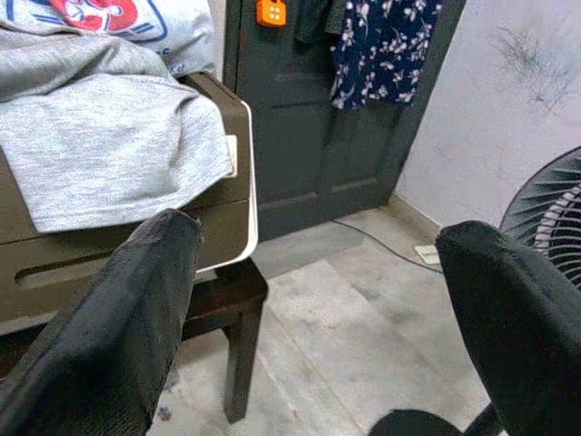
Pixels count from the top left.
Query: In three-dimensional space, how far apart are the spot at pixel (417, 345) and the spot at pixel (103, 143)?
Result: 0.977 m
Query: In three-dimensional space, how far apart are the spot at pixel (88, 105) and the spot at pixel (103, 210)?
Result: 0.093 m
Query: In three-dimensional space, how far apart are the spot at pixel (130, 204) and the spot at pixel (343, 342)?
Result: 0.818 m
Query: Estimate the distance from the camera to the spot at pixel (343, 342).
Result: 1.003 m
